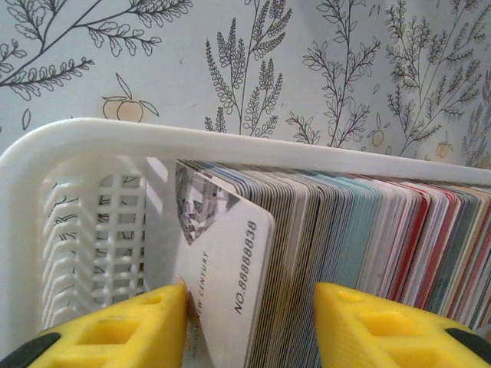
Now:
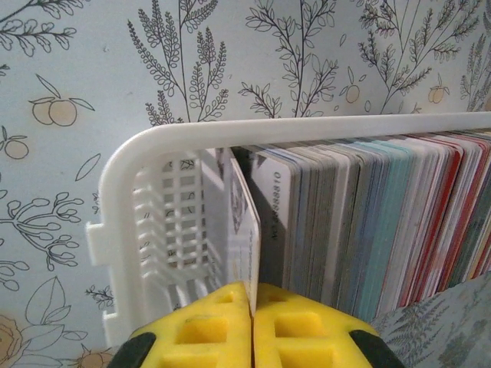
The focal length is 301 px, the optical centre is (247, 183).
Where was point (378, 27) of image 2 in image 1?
[404, 84]
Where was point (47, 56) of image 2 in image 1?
[130, 58]
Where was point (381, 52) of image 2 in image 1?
[404, 105]
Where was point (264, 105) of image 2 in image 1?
[305, 136]
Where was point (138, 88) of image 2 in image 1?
[202, 102]
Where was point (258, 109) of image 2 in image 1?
[299, 138]
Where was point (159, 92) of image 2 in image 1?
[219, 108]
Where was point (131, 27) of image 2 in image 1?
[208, 46]
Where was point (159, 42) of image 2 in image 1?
[228, 63]
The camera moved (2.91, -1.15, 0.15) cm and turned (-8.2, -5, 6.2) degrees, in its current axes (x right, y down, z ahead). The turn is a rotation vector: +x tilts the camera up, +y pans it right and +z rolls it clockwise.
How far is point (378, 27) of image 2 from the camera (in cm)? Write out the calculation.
In image 1: (404, 84)
Lens distortion: small
Without the rotation = (404, 84) rotated by (8.2, 5, -6.2) degrees = (435, 6)
Parallax in x = 435 - 378 = 57 px
Pixels from centre = 435 - 247 = 188 px
Depth = (focal length * move right - pixels from centre * move ahead) / parallax = (301 * 2.91 - 188 * 0.15) / 57 = (875.91 - 28.2) / 57 = 847.71 / 57 = 14.9 cm
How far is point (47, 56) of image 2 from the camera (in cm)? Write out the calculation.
In image 1: (130, 58)
Lens distortion: small
Without the rotation = (130, 58) rotated by (8.2, 5, -6.2) degrees = (137, 22)
Parallax in x = 137 - 47 = 90 px
Pixels from centre = 137 - 247 = -110 px
Depth = (focal length * move right - pixels from centre * move ahead) / parallax = (301 * 2.91 - (-110) * 0.15) / 90 = (875.91 - (-16.5)) / 90 = 892.41 / 90 = 9.9 cm
